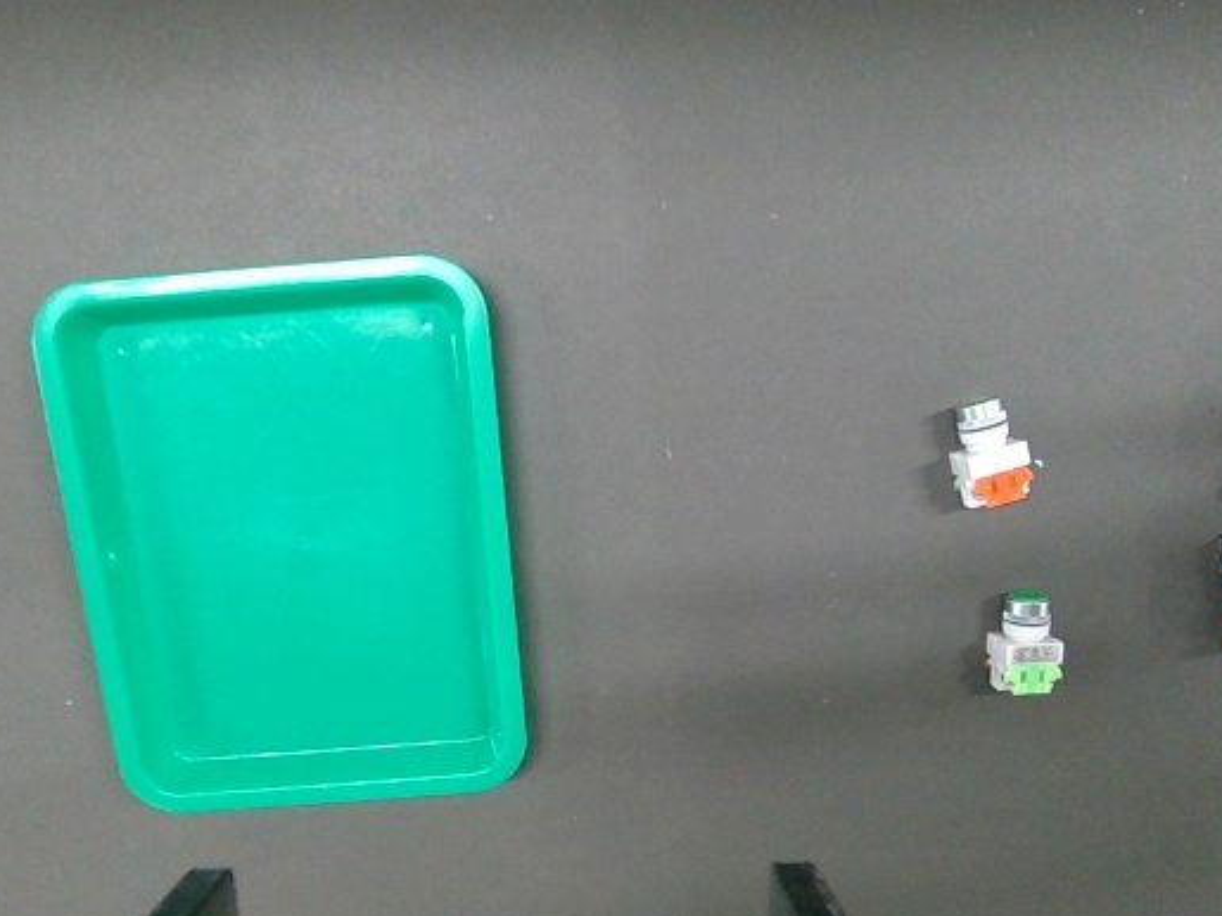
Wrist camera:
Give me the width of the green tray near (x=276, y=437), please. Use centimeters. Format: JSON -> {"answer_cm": 26.4}
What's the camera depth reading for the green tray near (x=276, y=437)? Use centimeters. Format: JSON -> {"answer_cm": 56.7}
